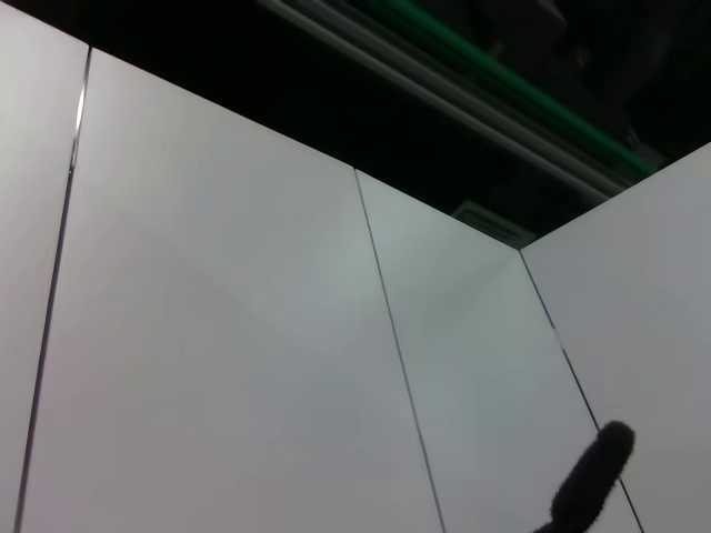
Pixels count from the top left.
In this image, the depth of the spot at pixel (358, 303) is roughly 771 mm.
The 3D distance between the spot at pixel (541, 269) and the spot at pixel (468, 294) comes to 218 mm.
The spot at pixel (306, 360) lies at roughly 666 mm from the camera.
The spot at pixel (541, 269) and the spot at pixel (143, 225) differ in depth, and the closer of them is the spot at pixel (143, 225).
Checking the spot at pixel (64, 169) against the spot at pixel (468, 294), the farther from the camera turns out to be the spot at pixel (468, 294).
